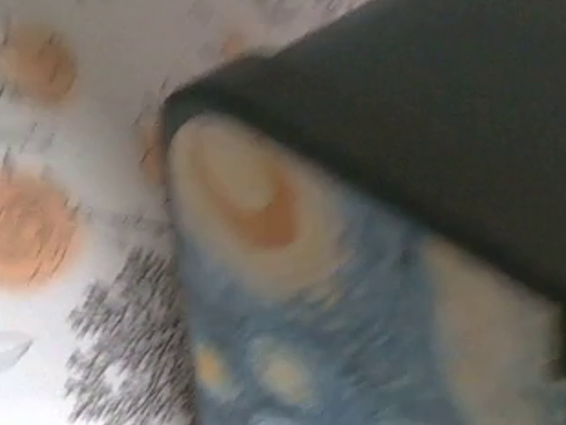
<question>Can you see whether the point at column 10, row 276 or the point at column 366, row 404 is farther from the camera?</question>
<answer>The point at column 10, row 276, it's more distant.</answer>
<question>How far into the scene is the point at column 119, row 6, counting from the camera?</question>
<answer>Looks like 20.1 cm.</answer>
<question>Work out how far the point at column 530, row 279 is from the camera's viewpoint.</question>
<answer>8.5 cm or so.</answer>
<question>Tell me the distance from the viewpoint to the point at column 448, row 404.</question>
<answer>The point at column 448, row 404 sits about 10.5 cm away.</answer>
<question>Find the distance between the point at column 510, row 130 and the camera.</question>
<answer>Maybe 10.7 cm.</answer>
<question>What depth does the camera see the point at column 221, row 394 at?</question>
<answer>About 16.1 cm.</answer>
